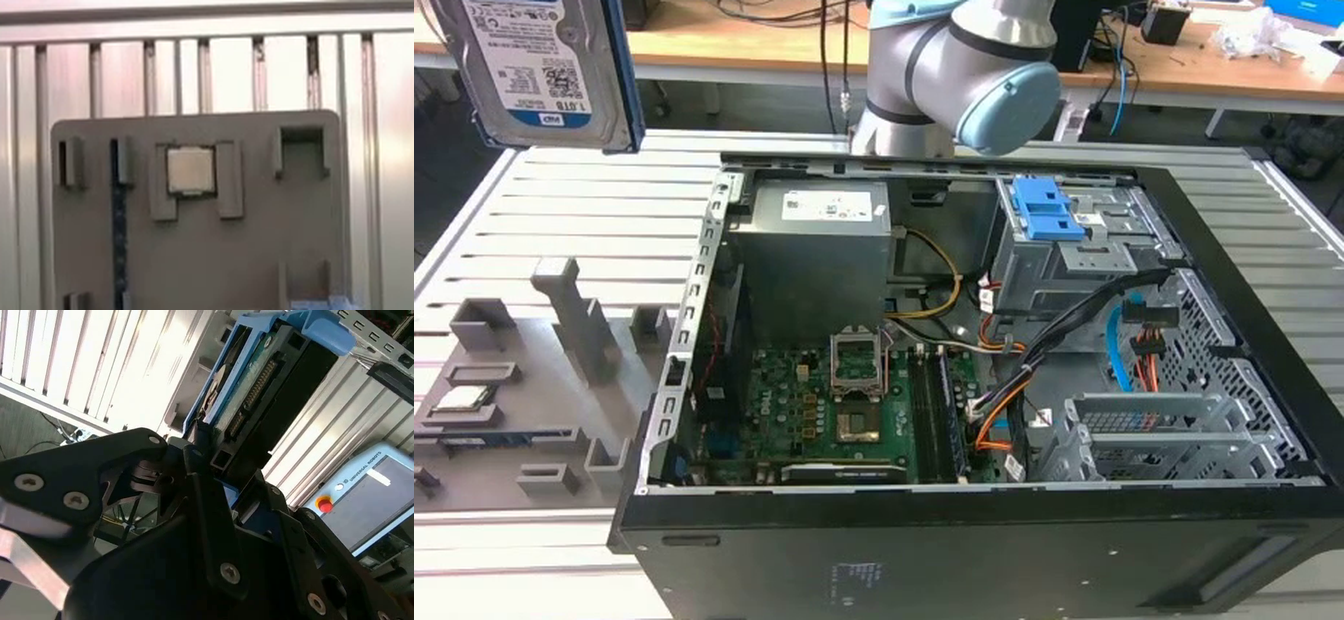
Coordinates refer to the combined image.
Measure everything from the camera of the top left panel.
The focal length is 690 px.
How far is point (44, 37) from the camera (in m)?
0.503
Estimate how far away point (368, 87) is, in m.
0.507
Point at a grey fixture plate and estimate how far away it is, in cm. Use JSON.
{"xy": [201, 260], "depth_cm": 48.9}
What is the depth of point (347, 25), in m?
0.504
